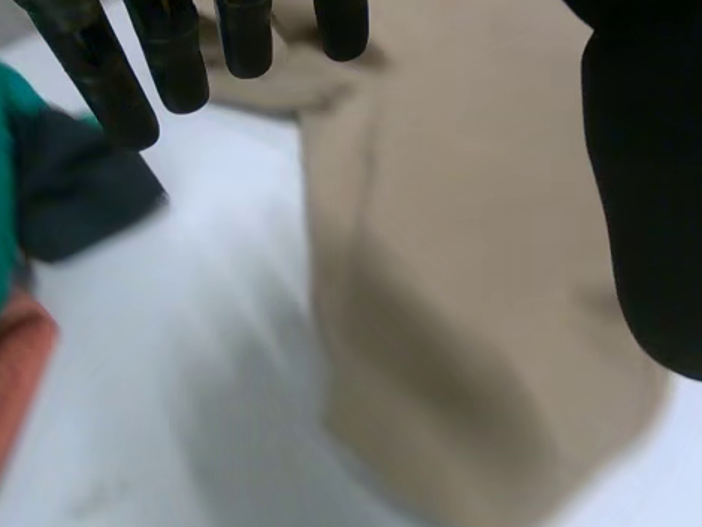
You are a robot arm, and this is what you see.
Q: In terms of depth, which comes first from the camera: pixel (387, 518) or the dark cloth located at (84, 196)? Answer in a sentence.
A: Comparing pixel (387, 518) with the dark cloth located at (84, 196), the nearer to the camera is pixel (387, 518).
